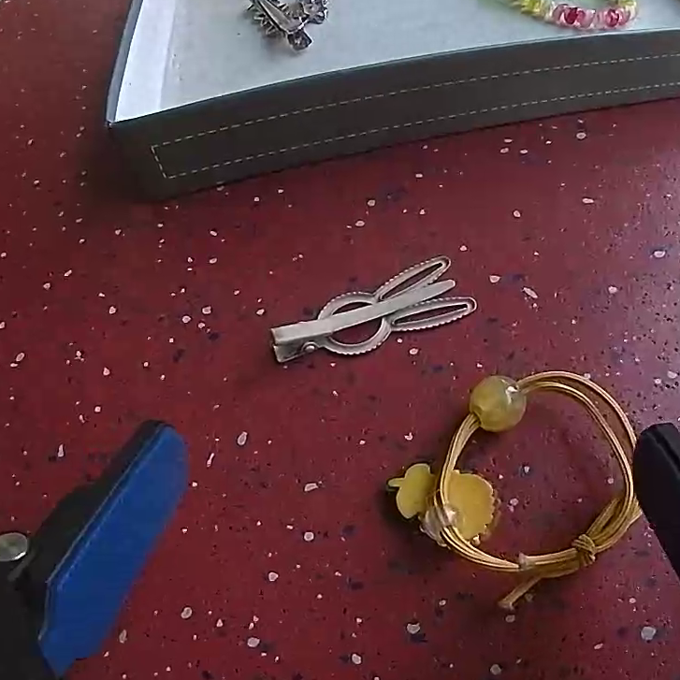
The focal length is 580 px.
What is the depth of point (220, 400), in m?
0.145
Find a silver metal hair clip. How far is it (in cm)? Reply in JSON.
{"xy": [403, 302], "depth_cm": 16.0}
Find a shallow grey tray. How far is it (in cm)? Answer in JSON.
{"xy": [367, 79], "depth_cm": 17.4}
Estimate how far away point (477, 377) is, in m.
0.147
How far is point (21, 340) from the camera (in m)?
0.158
